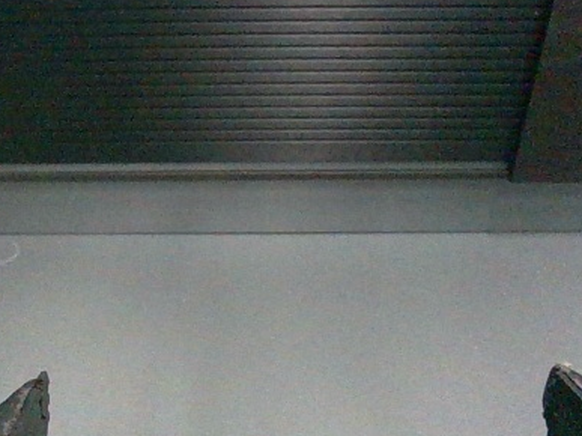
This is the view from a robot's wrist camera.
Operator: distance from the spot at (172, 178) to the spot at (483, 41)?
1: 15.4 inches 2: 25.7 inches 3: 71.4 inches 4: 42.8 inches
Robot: 2
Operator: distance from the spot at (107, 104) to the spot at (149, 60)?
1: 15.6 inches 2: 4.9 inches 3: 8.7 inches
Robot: 2
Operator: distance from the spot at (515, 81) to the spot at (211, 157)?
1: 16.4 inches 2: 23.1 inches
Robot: 2
